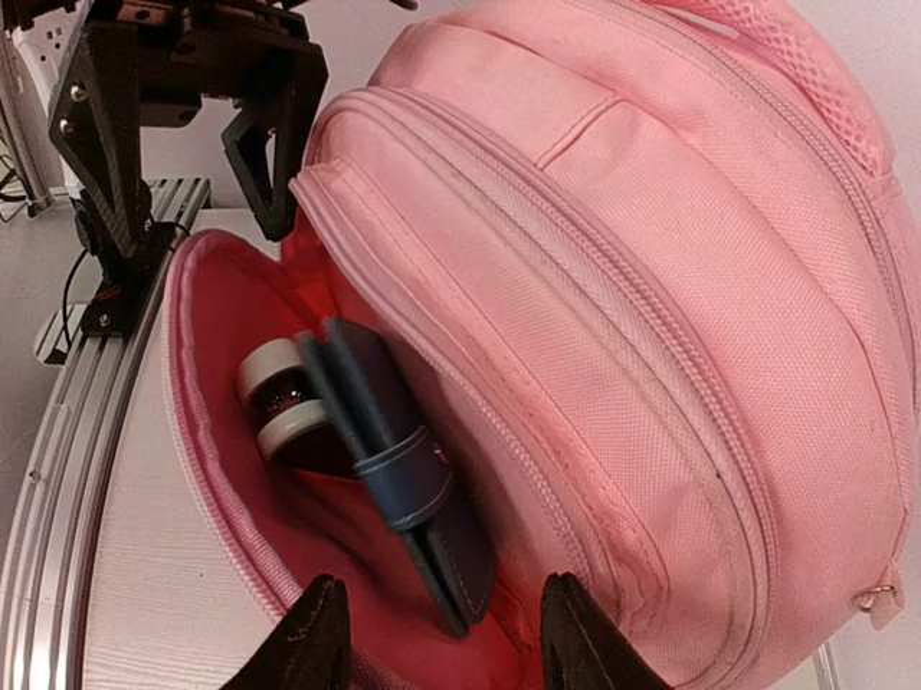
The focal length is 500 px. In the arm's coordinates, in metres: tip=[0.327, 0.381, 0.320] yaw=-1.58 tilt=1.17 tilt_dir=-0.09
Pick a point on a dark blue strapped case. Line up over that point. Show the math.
Dark blue strapped case: pixel (396, 460)
Spot straight below the gripper: (382, 669)
Error right in the image ≈ -0.012 m, after correcting for the viewing angle (in raw pixels, the point is right of the landing spot)
Error up in the image ≈ 0.043 m
Image right, in the arm's axes = (cos(yaw), sin(yaw)) = (cos(-1.58), sin(-1.58)) = (-0.009, -1.000)
Image up, in the arm's axes = (-sin(yaw), cos(yaw)) = (1.000, -0.009)
Move = error right × image right + error up × image up = -0.012 × (-0.009, -1.000) + 0.043 × (1.000, -0.009) = (0.043, 0.012) m
New position = tip + move = (0.327, 0.381) + (0.043, 0.012) = (0.370, 0.393) m
Distance to move = √(0.043² + 0.012²) = 0.045 m
Lined up before the move (within 0.02 m)? 0.045 ≥ 0.02, so no
